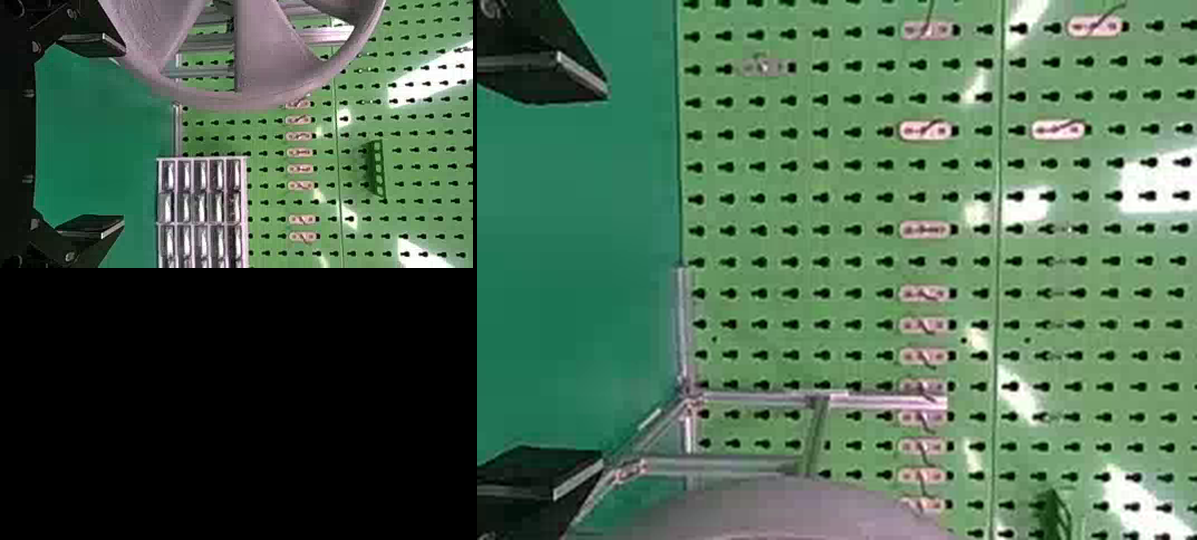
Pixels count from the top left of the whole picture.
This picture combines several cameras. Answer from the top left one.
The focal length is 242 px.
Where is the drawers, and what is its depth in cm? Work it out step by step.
Location: (201, 222)
Endpoints: (156, 211), (246, 211)
Size in the image = 246 - 156 = 90 px
Physical size ~ 21.8 cm
Depth = focal length * physical size / size in the image = 242 * 21.8 / 90 = 58.6 cm
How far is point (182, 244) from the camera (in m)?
0.585
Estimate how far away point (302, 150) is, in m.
0.729
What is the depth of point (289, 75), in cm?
22.5
